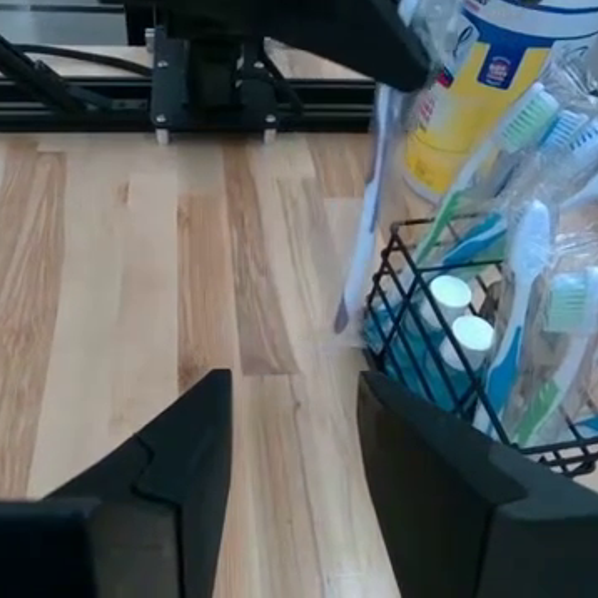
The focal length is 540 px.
Looking at this frame, should the TCP go left to align with the toothbrush at (532, 246)? Answer yes or no.

no

How far in the gripper's pointing direction does the toothbrush at (532, 246) lie beyond the fingertips? Tell me briefly.

Roughly 11.3 cm ahead of the tips.

